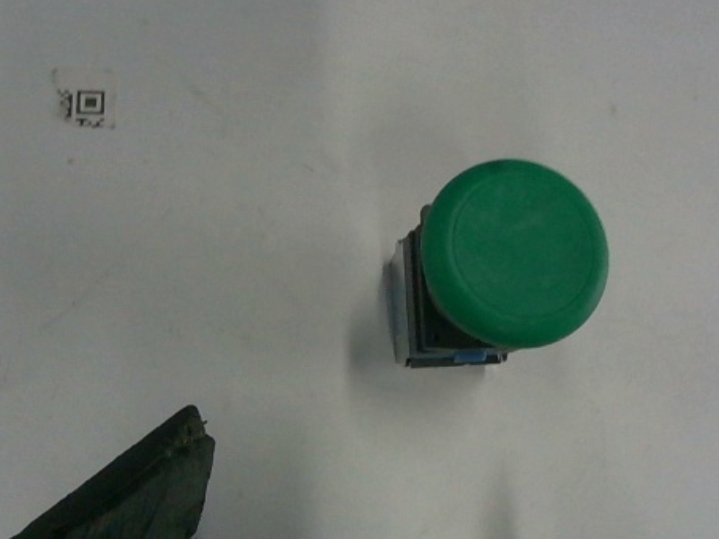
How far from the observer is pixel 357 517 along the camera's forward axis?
0.175 m

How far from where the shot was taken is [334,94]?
7.92 inches

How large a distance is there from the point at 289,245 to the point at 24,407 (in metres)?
0.083

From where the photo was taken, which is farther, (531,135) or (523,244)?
(531,135)

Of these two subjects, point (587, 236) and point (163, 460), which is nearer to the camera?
point (163, 460)

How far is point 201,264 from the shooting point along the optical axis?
7.31 inches

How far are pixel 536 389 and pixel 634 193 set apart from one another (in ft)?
0.243

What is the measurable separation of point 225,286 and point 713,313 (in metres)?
0.155

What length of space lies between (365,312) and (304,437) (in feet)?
0.130

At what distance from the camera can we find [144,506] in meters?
0.082

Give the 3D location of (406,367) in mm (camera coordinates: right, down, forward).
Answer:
(14, 29, 183)

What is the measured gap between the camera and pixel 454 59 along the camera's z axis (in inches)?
8.17

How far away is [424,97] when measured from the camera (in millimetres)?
203

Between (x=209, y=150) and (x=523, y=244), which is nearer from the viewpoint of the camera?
(x=523, y=244)

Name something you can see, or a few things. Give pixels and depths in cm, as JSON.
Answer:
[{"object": "desk", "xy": [214, 19], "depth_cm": 20.4}, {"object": "green button", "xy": [511, 252], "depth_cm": 11.6}]

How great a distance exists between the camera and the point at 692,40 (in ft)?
0.723

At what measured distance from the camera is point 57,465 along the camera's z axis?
0.171 meters

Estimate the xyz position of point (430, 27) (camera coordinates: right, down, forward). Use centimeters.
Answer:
(2.4, -8.0, 20.9)
